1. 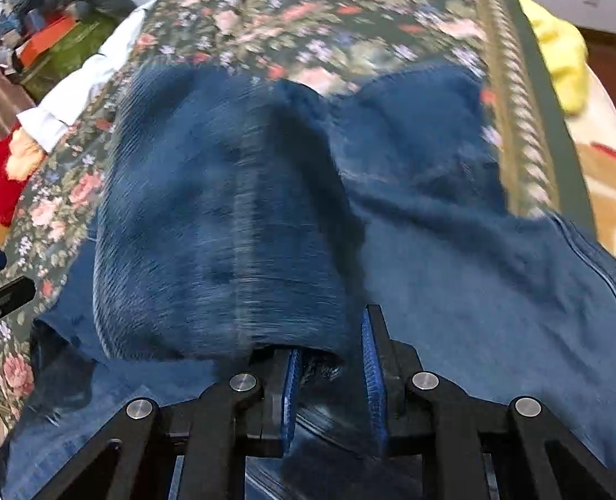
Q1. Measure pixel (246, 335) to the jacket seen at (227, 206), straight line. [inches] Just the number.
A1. 1.5

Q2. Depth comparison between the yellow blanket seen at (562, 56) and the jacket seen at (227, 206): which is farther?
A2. yellow blanket

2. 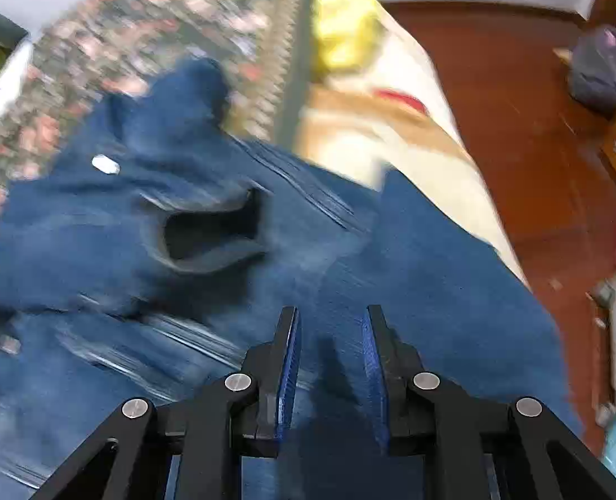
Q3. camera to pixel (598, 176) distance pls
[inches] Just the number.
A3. 31.9

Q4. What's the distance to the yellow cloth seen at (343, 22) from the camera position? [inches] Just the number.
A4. 14.8

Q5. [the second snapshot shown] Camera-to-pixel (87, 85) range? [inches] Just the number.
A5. 15.0

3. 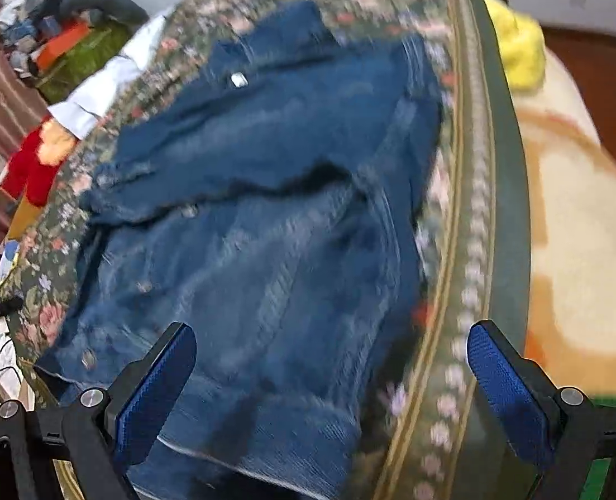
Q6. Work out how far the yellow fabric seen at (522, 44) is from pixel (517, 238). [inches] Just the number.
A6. 13.2

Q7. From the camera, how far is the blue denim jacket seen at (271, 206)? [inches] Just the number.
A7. 11.6

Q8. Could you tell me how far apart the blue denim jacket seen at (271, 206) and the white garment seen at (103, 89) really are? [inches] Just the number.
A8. 27.1

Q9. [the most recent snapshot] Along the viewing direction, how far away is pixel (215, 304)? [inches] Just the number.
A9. 10.0

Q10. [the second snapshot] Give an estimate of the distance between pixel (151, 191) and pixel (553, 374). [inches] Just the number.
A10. 12.5

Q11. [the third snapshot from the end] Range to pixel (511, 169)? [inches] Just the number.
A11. 7.6

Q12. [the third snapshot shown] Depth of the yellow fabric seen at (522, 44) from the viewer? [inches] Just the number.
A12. 13.4

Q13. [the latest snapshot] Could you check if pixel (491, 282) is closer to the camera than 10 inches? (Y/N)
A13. Y

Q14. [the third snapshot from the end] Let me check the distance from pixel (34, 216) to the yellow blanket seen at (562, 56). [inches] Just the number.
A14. 28.1

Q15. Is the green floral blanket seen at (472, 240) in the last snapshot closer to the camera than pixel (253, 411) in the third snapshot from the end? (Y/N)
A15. N

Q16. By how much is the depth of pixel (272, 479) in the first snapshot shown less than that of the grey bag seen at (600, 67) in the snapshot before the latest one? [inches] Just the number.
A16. 25.8

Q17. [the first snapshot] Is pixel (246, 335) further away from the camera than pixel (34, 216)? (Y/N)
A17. N

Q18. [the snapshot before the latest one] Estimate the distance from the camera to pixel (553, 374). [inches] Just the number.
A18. 5.5

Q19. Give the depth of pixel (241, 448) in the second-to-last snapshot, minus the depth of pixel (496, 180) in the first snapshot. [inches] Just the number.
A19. -4.0

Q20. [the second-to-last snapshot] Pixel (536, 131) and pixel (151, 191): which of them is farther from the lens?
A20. pixel (536, 131)

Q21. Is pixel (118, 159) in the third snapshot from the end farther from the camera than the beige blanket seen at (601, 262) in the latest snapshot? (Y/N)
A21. N

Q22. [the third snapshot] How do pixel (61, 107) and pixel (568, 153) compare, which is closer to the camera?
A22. pixel (568, 153)

